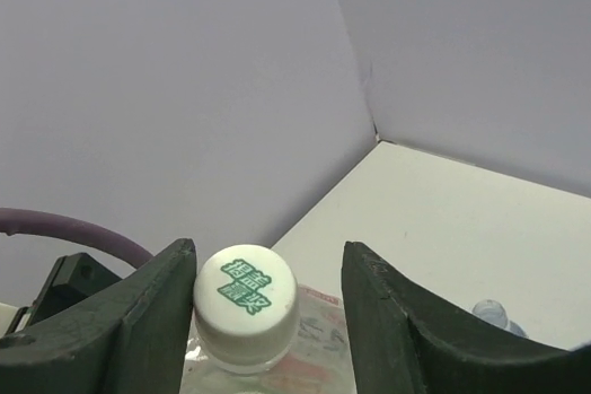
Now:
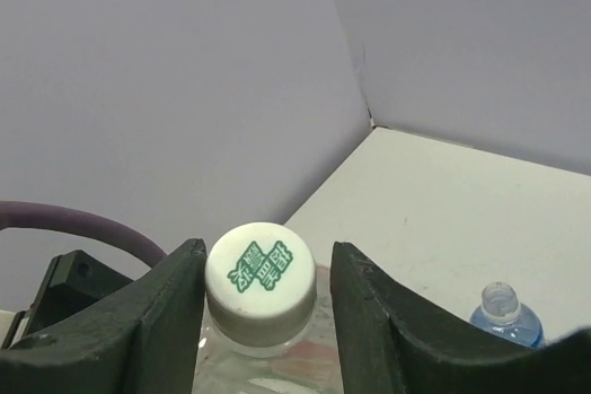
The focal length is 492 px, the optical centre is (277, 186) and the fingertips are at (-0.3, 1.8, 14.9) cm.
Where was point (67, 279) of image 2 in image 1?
[69, 279]
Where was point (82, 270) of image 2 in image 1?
[85, 272]
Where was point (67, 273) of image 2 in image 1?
[70, 274]
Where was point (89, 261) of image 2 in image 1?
[93, 264]
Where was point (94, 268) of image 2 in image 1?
[96, 271]
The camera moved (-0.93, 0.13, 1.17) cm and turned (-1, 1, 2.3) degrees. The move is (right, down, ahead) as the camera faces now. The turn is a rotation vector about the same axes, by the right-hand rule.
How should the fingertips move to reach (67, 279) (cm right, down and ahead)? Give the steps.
Same point in image 1: (69, 279)
Lens distortion: small
With the camera's turn undone = (69, 279) rotated by (1, -1, -2.3) degrees = (63, 279)
Parallax in x = 63 - 67 = -4 px, too small to triangulate
Depth ~ 24.0 cm
Right of the camera = (x - centre x) * depth / focal length = (67 - 277) * 24.0 / 492 = -10.2 cm
Down from the camera = (y - centre y) * depth / focal length = (279 - 186) * 24.0 / 492 = 4.5 cm
Offset = (right, down, depth) - fingertips = (-10.2, 4.5, 24.0) - (-0.3, 1.8, 14.9) = (-9.9, 2.7, 9.1) cm
Would closing now pinch that exact spot? no
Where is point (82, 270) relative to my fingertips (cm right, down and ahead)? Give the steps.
Same point in image 1: (85, 272)
Lens distortion: small
With the camera's turn undone = (85, 272) rotated by (1, -1, -2.3) degrees = (79, 272)
Parallax in x = 79 - 82 = -3 px, too small to triangulate
Depth ~ 25.2 cm
Right of the camera = (x - centre x) * depth / focal length = (82 - 277) * 25.2 / 492 = -10.0 cm
Down from the camera = (y - centre y) * depth / focal length = (270 - 186) * 25.2 / 492 = 4.3 cm
Offset = (right, down, depth) - fingertips = (-10.0, 4.3, 25.2) - (-0.3, 1.8, 14.9) = (-9.7, 2.5, 10.3) cm
Would closing now pinch that exact spot? no
